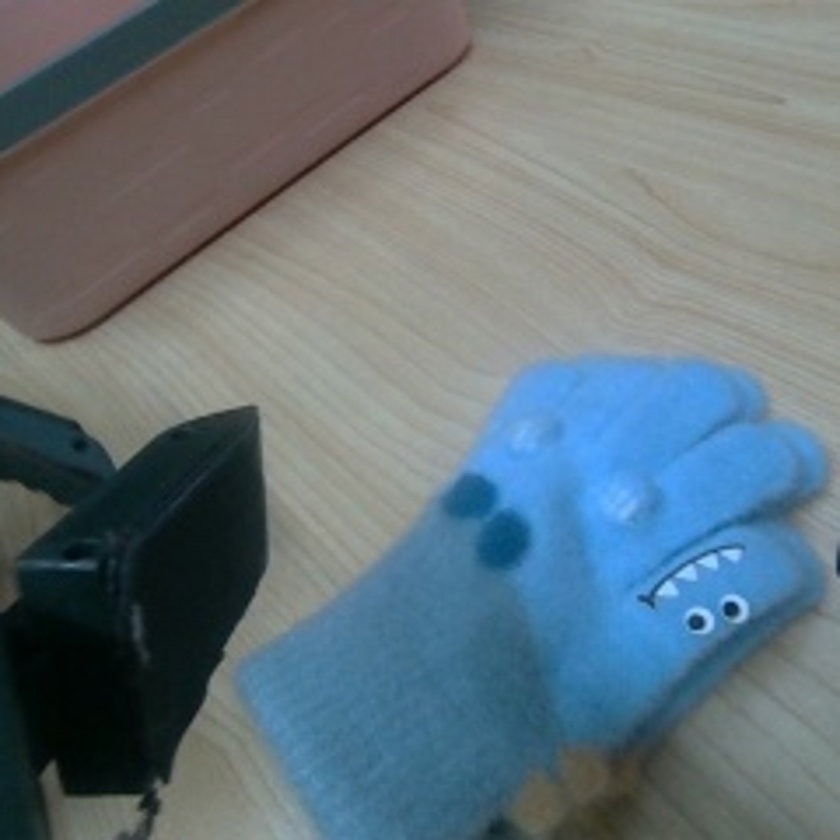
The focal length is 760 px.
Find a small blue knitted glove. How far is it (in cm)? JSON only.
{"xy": [600, 568], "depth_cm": 16.3}
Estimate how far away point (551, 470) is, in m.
0.177
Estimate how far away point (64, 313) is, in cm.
29.2
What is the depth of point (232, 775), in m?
0.174
